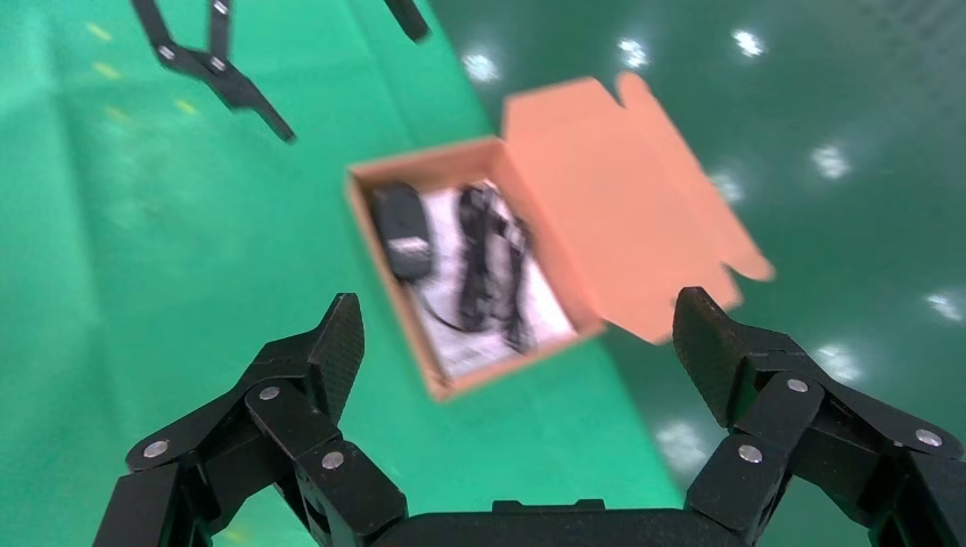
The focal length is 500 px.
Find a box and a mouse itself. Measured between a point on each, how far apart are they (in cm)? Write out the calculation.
Box: pixel (591, 165), depth: about 56.3 cm
Mouse itself: pixel (396, 204), depth: about 50.3 cm
Offset in the image plane: about 21.6 cm
Depth offset = 56.3 - 50.3 = 6.0 cm
Straight-line distance = sqrt(offset in the image plane^2 + depth offset^2) = sqrt(21.6^2 + 6.0^2) = 22.4 cm
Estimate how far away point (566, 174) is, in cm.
54.8
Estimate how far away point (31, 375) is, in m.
0.379
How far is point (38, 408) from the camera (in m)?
0.372
